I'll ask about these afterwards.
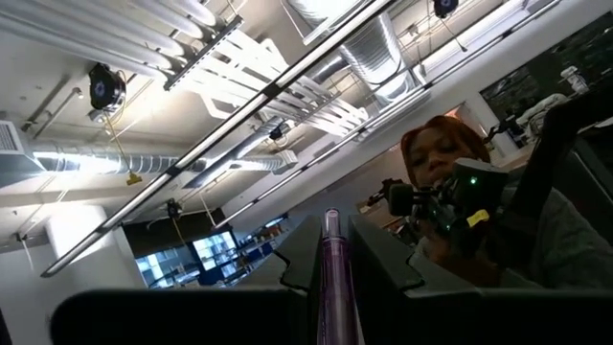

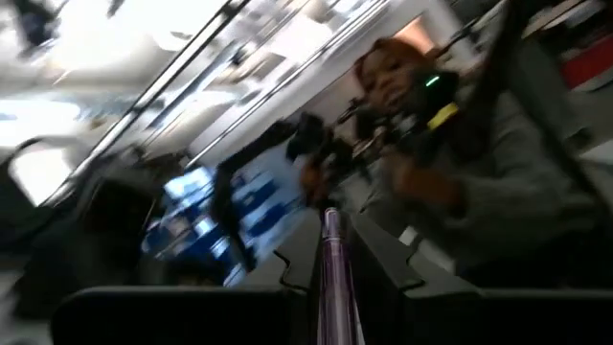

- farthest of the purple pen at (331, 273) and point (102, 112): point (102, 112)
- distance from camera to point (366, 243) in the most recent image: 0.08 m
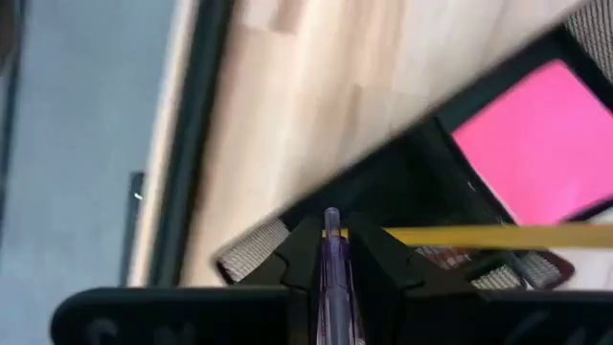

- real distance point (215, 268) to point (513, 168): 0.21 m
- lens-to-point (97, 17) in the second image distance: 2.36 m
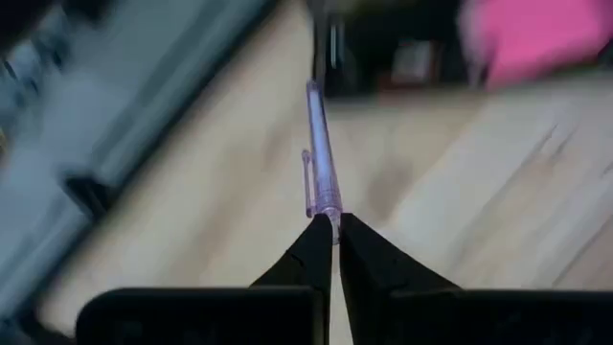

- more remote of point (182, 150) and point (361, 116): point (182, 150)
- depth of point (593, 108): 0.19 m
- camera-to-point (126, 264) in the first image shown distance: 4.38 m
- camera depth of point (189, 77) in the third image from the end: 3.75 m
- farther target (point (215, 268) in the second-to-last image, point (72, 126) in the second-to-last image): point (72, 126) in the second-to-last image
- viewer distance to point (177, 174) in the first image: 2.83 m
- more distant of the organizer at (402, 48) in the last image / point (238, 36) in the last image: point (238, 36) in the last image
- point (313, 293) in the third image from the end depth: 0.07 m
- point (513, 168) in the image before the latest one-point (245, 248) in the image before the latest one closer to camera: point (513, 168) in the image before the latest one
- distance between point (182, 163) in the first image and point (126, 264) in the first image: 2.62 m
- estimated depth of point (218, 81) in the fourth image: 0.33 m
